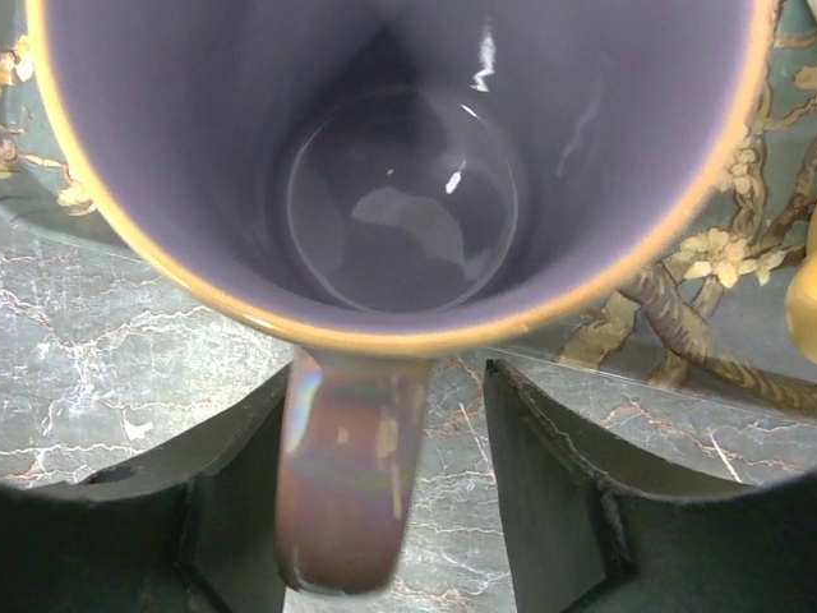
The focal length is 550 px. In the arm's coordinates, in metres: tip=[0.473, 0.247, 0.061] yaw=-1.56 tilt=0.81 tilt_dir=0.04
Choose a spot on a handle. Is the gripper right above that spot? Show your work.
Handle: pixel (355, 396)
Where the gripper would land: (397, 370)
Offset right in the image ≈ -0.002 m
Offset up in the image ≈ 0.012 m, after correcting for the viewing angle (in raw pixels, the point is below the landing spot)
Image right, in the arm's axes = (cos(yaw), sin(yaw)) = (cos(-1.56), sin(-1.56)) = (0.011, -1.000)
Image up, in the arm's axes = (-sin(yaw), cos(yaw)) = (1.000, 0.011)
Move = offset right × image right + offset up × image up = -0.002 × (0.011, -1.000) + 0.012 × (1.000, 0.011) = (0.012, 0.002) m
Goal = tip + move = (0.473, 0.247) + (0.012, 0.002) = (0.485, 0.249) m
Distance to move = √(0.012² + 0.002²) = 0.012 m
Lined up (within 0.02 m)? 0.012 < 0.02, so yes
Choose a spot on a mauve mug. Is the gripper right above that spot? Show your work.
Mauve mug: pixel (396, 171)
Where the gripper would land: (397, 370)
Offset right in the image ≈ -0.001 m
Offset up in the image ≈ 0.058 m
Image right, in the arm's axes = (cos(yaw), sin(yaw)) = (cos(-1.56), sin(-1.56)) = (0.011, -1.000)
Image up, in the arm's axes = (-sin(yaw), cos(yaw)) = (1.000, 0.011)
Move = offset right × image right + offset up × image up = -0.001 × (0.011, -1.000) + 0.058 × (1.000, 0.011) = (0.058, 0.002) m
Goal = tip + move = (0.473, 0.247) + (0.058, 0.002) = (0.531, 0.249) m
Distance to move = √(0.058² + 0.002²) = 0.058 m
Lined up (within 0.02 m)? 0.058 ≥ 0.02, so no
